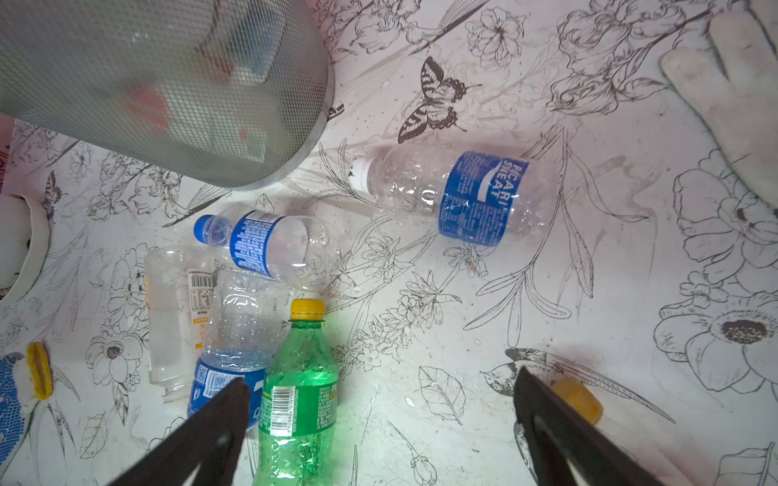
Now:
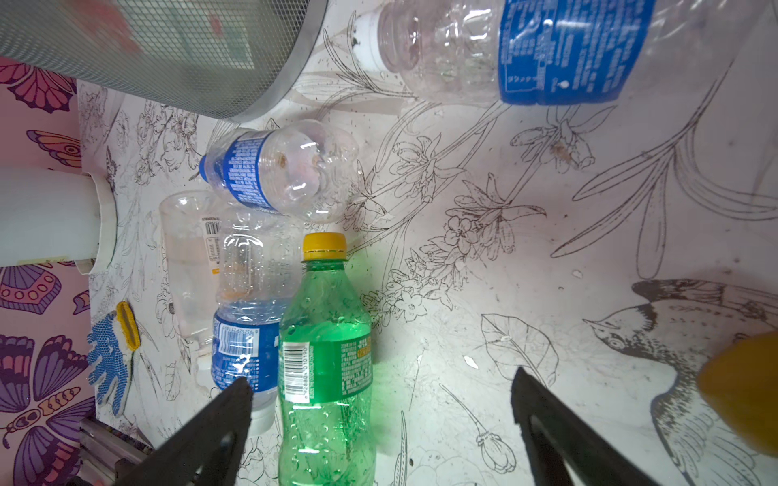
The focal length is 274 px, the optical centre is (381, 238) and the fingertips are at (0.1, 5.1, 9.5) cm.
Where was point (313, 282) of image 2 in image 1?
[299, 337]
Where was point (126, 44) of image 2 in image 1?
[157, 129]
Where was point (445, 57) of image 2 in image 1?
[408, 202]
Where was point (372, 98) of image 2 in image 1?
[352, 201]
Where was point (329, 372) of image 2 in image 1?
[309, 410]
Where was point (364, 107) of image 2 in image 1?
[346, 206]
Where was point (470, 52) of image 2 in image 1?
[423, 205]
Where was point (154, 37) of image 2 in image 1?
[185, 131]
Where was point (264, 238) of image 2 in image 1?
[259, 299]
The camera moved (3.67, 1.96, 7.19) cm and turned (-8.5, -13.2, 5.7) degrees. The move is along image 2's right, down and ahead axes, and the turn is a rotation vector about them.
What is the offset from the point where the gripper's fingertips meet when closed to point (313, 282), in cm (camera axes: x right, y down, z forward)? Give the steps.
Same point in image 1: (299, 337)
Lens distortion: small
Corrected for the turn = (299, 337) rotated by (8.5, 13.2, -5.7) degrees = (374, 294)
Disparity in x = 374 − 313 = 61 px
Pixels from centre = 374 − 381 = -7 px
Depth = (focal length × move right − pixels from centre × move ahead) ÷ disparity = (274 × 3.67 − (-7) × 7.19) ÷ 61 = (1005.58 − (-50.33)) ÷ 61 = 1055.91 ÷ 61 = 17.3 cm
Right of the camera ≈ -4.4 cm
Down from the camera ≈ 2.6 cm
From the fingertips = (right, down, depth) − fingertips = (-4.4, 2.6, 17.3) − (0.1, 5.1, 9.5) = (-4.5, -2.5, 7.8) cm
Between the fingers? no
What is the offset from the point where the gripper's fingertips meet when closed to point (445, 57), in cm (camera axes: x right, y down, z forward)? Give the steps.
Same point in image 1: (408, 202)
Lens distortion: small, but non-square pixels can throw off triangulation
Depth by eye ≈ 13.9 cm
Right of the camera ≈ 3.2 cm
Down from the camera ≈ -8.5 cm
From the fingertips = (right, down, depth) − fingertips = (3.2, -8.5, 13.9) − (0.1, 5.1, 9.5) = (3.1, -13.6, 4.4) cm
Between the fingers? no
